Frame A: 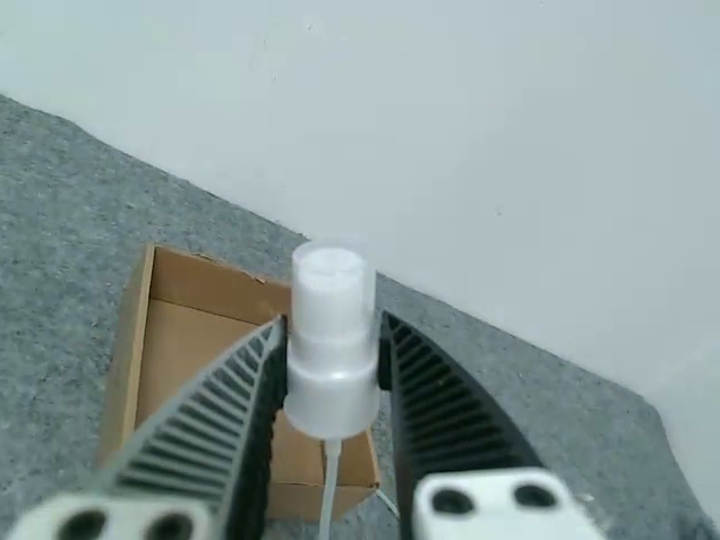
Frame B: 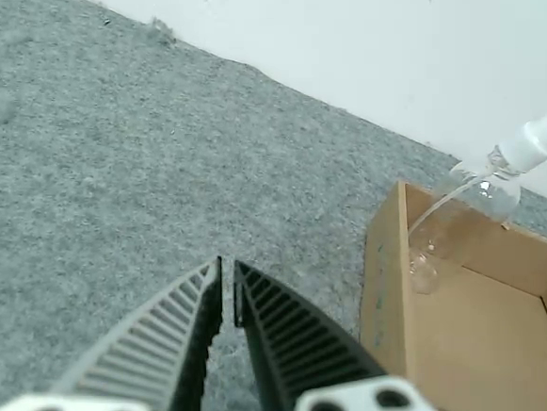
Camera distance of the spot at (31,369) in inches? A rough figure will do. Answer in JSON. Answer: {"result_in": 8}
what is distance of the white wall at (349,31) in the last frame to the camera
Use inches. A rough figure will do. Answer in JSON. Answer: {"result_in": 15}
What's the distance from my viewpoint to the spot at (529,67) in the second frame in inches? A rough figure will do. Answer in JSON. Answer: {"result_in": 14}
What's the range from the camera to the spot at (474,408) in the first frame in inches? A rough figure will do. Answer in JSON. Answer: {"result_in": 4}
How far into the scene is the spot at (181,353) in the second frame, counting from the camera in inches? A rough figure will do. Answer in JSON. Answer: {"result_in": 4}
